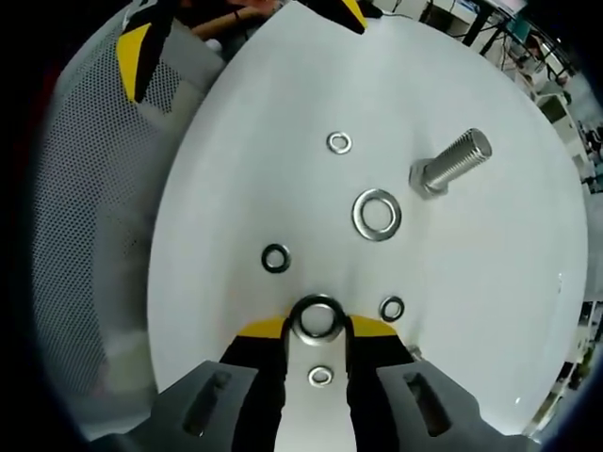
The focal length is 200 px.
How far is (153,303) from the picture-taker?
126 mm

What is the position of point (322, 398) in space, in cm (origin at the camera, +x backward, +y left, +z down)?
(-11.4, -1.1, 13.1)

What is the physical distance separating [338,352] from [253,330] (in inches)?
2.71

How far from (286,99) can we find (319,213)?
0.105 metres

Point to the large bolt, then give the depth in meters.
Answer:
[450,163], 0.090 meters

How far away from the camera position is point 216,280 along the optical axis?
0.418ft

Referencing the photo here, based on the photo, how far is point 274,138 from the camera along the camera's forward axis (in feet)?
0.456

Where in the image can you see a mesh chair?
(104, 235)

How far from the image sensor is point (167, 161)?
0.480 ft

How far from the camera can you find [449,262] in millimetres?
125

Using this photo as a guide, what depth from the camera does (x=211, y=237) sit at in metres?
0.131

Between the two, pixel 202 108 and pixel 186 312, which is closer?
pixel 186 312

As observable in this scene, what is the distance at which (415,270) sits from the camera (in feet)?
0.411

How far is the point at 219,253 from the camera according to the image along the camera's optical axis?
5.10 inches

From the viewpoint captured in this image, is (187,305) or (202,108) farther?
(202,108)

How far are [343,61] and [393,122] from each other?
0.306ft

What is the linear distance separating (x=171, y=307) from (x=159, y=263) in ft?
0.123

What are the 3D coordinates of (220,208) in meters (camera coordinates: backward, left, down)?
(-0.133, 0.062, -0.016)
